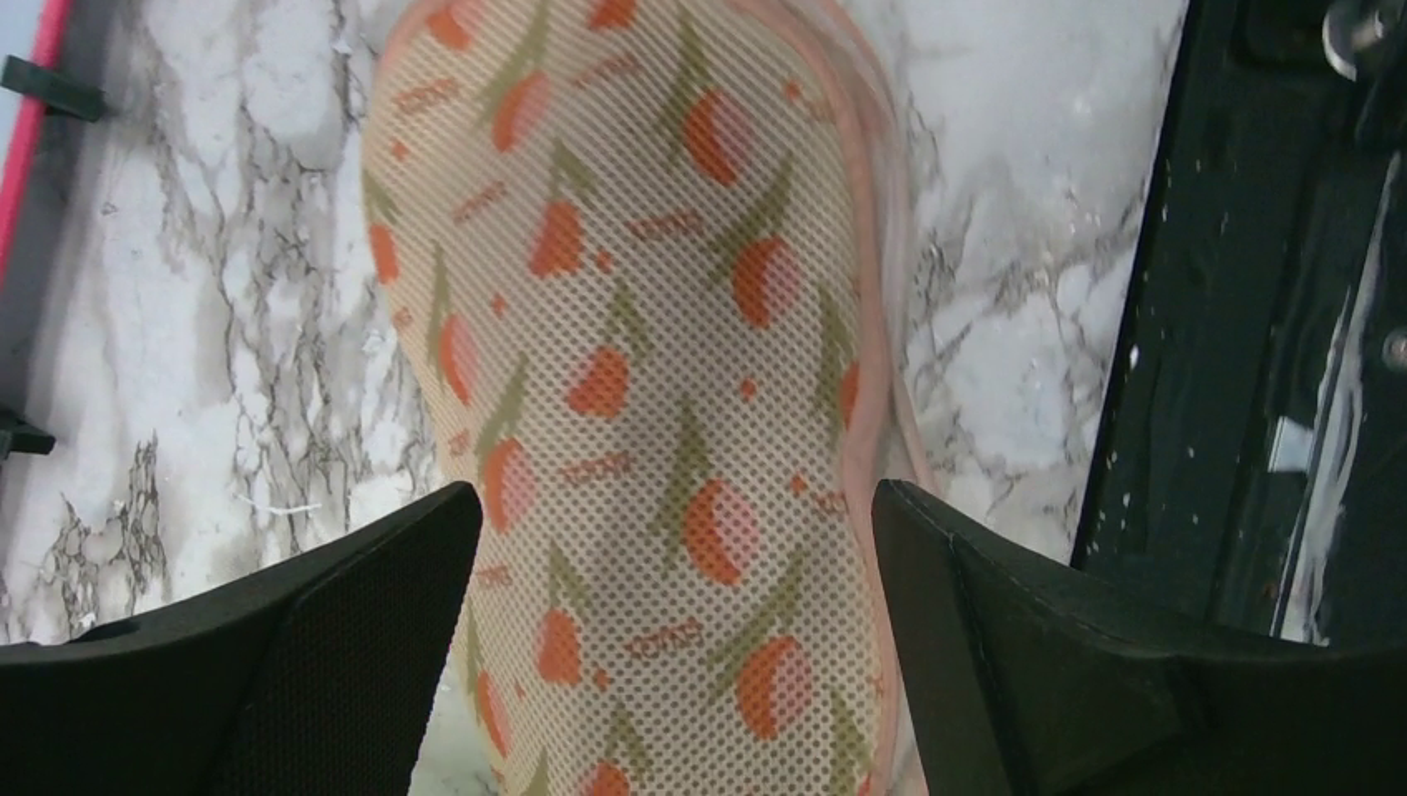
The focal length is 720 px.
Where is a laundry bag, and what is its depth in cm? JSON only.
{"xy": [649, 380], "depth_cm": 20.8}
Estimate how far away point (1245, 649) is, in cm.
6.4
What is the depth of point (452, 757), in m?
0.288
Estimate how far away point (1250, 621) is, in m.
0.230
